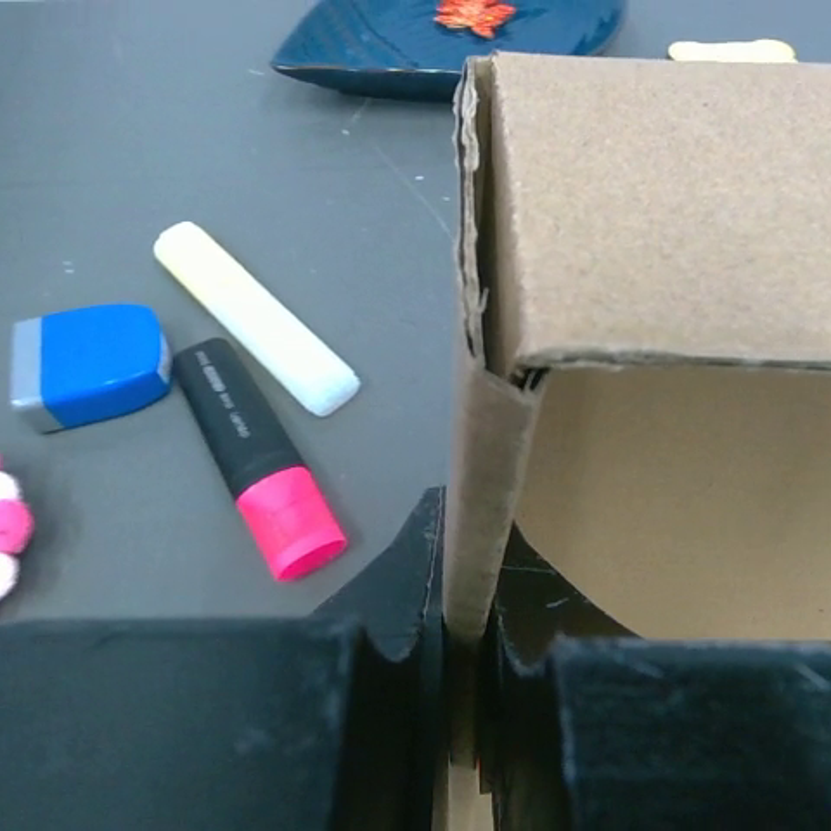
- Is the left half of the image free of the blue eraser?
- No
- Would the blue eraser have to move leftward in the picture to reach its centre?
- No
